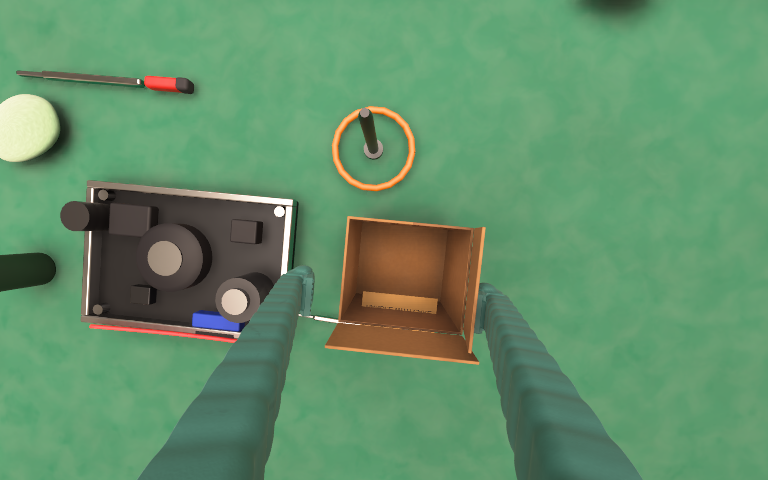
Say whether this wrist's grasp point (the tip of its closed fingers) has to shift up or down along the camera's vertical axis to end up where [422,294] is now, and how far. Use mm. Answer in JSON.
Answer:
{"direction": "down", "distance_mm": 25}

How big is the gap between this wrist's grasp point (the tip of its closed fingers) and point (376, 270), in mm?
136

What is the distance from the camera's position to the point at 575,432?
8.0cm

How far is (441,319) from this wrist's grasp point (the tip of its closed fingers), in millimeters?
87

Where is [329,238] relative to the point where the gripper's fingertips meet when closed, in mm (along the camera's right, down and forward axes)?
(-96, -63, 137)

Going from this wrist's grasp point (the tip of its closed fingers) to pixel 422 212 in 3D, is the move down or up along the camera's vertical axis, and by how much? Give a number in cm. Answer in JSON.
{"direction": "up", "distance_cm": 10.4}

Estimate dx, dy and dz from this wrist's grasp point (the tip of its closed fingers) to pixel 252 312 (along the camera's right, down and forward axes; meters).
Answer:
(-0.193, 0.041, 0.084)

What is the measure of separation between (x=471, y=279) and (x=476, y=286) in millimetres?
35

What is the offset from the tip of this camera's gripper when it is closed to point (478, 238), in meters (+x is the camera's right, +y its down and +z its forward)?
(0.079, -0.062, -0.042)

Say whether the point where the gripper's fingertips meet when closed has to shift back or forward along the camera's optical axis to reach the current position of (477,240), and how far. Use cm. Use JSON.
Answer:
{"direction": "back", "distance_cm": 3.7}

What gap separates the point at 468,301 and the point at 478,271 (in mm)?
54

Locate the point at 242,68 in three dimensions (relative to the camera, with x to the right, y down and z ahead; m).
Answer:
(-0.222, -0.269, 0.426)

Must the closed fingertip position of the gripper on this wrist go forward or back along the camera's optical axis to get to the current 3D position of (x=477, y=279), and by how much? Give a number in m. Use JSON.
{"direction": "back", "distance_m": 0.057}

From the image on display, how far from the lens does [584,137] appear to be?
41.4 centimetres

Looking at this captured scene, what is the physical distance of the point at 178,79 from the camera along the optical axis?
0.411 m

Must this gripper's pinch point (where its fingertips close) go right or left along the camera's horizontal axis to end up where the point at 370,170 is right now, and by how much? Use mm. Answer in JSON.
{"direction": "left", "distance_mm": 30}

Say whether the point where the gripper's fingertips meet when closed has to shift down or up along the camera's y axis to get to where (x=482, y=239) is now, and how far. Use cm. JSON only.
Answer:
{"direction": "up", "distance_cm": 6.1}

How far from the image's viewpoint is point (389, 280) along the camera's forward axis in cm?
43.0

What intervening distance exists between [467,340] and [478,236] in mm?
99

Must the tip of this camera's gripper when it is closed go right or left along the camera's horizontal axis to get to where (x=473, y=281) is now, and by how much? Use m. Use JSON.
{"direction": "right", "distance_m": 0.076}
